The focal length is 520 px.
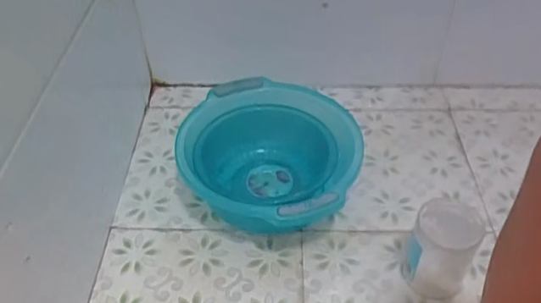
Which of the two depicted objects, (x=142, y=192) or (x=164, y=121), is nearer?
(x=142, y=192)

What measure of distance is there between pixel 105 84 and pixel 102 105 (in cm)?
8.0

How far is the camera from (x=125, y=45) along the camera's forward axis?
1.050 m

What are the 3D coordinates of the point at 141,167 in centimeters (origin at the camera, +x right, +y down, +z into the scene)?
(-24.2, 2.9, 96.5)

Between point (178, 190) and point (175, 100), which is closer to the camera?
point (178, 190)

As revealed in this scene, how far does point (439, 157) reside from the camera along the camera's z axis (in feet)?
3.077

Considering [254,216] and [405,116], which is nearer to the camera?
[254,216]

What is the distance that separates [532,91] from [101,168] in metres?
0.865

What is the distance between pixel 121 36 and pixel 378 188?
585 millimetres

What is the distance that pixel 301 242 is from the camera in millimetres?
822

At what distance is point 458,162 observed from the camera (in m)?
0.937

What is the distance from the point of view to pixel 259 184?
0.910 m

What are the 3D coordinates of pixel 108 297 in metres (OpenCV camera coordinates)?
(-0.237, 0.213, 0.753)

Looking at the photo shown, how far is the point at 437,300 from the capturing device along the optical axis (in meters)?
0.716

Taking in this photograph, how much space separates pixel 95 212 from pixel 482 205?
0.638 meters

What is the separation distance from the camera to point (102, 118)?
97.8 centimetres

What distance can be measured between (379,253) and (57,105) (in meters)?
0.599

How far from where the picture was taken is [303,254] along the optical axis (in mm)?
805

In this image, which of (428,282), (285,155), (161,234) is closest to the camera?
(428,282)

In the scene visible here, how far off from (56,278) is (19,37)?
1.943ft

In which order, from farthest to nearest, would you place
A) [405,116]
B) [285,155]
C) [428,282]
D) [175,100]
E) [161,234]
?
[175,100] > [405,116] > [285,155] > [161,234] > [428,282]

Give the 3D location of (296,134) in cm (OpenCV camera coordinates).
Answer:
(4.7, -3.1, 92.9)

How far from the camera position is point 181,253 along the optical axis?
2.647 ft
